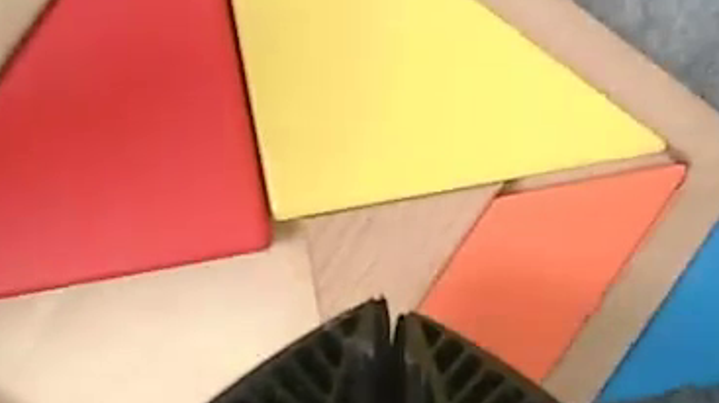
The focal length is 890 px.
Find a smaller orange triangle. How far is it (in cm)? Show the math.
Location: (553, 270)
Endpoints: (494, 200), (614, 282)
Size in pixels = √((614 − 494)² + (282 − 200)²) = 145 px
Real size ≈ 2.5 cm
Depth = focal length × real size / size in pixels = 890 × 2.5 / 145 = 15.3 cm
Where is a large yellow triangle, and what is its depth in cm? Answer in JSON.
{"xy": [388, 53], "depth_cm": 14.8}
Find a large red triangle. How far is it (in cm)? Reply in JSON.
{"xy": [95, 153], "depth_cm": 14.2}
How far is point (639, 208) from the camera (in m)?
0.15
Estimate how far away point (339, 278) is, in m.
0.15
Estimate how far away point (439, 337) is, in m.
0.12
